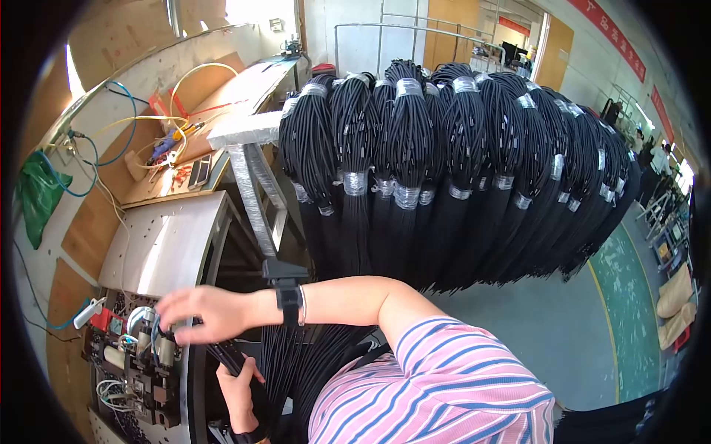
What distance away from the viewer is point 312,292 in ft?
1.006

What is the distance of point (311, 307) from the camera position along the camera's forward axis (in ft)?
0.995

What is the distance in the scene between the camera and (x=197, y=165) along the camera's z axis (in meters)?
0.904

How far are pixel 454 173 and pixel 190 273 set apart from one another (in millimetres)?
637

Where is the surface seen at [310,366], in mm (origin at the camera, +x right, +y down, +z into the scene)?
(-118, 328, 450)

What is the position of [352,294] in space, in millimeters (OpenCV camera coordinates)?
(-13, 96, 315)

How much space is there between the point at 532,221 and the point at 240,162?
0.803m

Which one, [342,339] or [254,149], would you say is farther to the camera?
[254,149]

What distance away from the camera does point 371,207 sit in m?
0.553

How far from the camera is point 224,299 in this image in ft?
0.791

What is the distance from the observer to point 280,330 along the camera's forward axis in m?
0.540

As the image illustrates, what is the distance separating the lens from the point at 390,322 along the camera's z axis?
28.9cm

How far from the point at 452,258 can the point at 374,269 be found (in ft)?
0.814

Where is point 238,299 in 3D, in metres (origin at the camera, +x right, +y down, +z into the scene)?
(-0.161, 0.095, 0.256)

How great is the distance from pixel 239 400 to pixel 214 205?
1.801ft

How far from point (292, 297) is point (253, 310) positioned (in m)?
0.058

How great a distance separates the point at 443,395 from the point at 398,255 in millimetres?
504

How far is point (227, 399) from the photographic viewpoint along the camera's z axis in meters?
0.252

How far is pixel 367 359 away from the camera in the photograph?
0.446 meters
